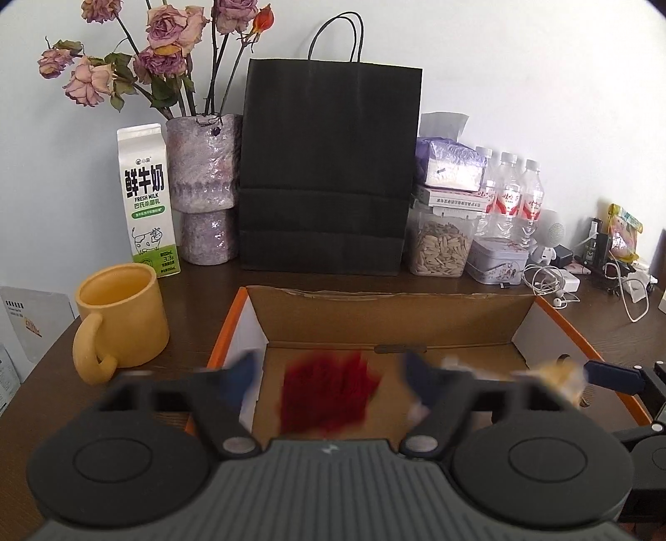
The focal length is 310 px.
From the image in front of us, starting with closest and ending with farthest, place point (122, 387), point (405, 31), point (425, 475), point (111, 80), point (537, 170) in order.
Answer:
point (425, 475) < point (122, 387) < point (111, 80) < point (405, 31) < point (537, 170)

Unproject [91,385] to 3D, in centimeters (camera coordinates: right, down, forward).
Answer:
(-23.9, 10.7, 22.9)

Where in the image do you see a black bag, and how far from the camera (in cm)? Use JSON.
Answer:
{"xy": [329, 167], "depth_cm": 43.0}

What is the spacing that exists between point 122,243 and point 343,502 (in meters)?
0.711

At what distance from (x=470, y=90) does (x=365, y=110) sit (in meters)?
0.258

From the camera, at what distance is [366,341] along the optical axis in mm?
322

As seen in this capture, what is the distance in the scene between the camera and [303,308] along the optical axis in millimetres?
300

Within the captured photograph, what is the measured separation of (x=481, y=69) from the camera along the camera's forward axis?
446 mm

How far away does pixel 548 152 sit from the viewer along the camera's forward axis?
518mm

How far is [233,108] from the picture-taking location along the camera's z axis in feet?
1.541

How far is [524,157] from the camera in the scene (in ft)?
1.722

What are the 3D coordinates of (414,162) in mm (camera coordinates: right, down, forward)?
(125, -173, 431)

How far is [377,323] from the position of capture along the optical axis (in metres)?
0.311

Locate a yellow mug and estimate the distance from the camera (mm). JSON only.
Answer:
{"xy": [121, 321], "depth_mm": 238}

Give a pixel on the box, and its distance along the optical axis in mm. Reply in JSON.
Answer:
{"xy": [391, 321], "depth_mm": 310}

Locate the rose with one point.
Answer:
[329, 391]

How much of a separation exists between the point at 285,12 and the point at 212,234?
0.421 metres

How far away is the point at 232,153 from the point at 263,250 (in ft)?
0.524

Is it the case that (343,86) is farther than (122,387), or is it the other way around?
(343,86)

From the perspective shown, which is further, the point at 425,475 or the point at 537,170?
the point at 537,170

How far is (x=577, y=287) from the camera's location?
48.0 cm
